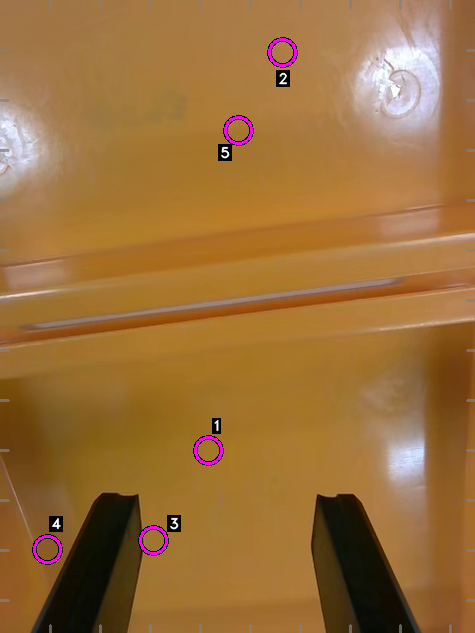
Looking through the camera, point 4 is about 27 cm away.
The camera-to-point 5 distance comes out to 19 cm.
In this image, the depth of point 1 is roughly 25 cm.
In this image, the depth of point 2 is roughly 18 cm.
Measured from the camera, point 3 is 27 cm away.
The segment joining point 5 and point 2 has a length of 4 cm.
